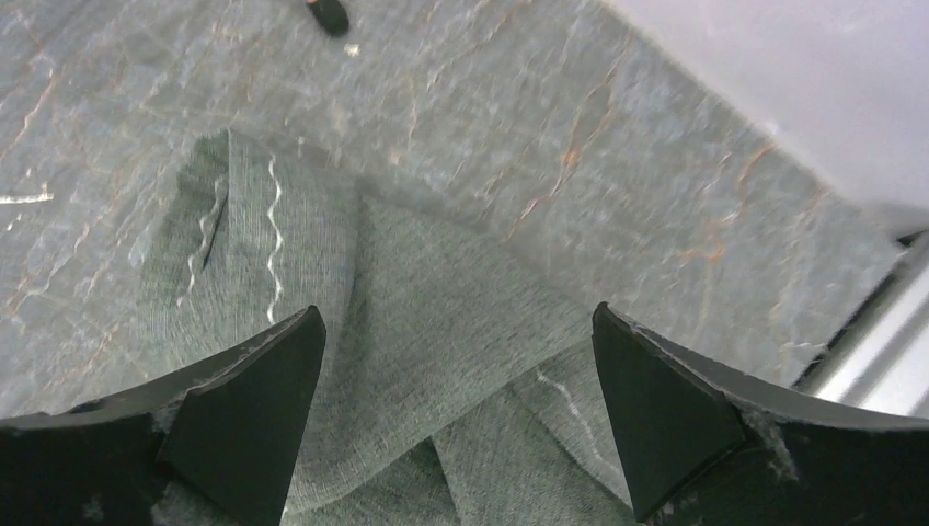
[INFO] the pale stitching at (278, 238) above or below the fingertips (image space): above
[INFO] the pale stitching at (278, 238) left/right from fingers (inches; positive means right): -4
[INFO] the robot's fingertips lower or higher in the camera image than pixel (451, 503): higher
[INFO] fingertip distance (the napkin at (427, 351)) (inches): 4
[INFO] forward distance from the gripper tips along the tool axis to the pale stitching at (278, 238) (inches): 3
